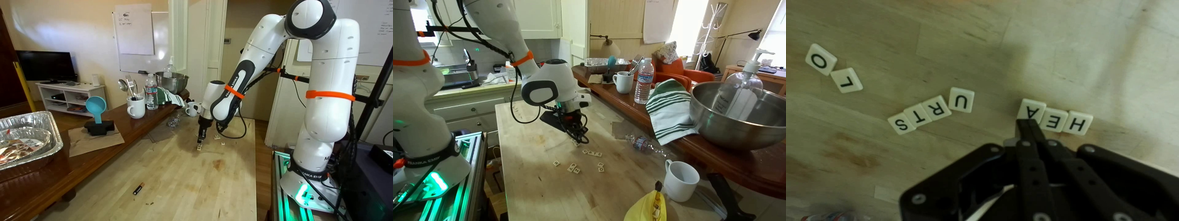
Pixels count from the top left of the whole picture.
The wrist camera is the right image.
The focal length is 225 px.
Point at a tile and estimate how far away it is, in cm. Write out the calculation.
Pixel: (1032, 107)
Edge pixels: (1019, 108), (1043, 114)
Span in pixels = √((1043 - 1019)² + (114 - 108)²) = 25 px
True span ≈ 2.0 cm
Depth = focal length · true span / span in pixels = 225 · 2.0 / 25 = 18.0 cm
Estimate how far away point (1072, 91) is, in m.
0.167
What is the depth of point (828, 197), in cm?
27.1
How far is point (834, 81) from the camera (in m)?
0.179
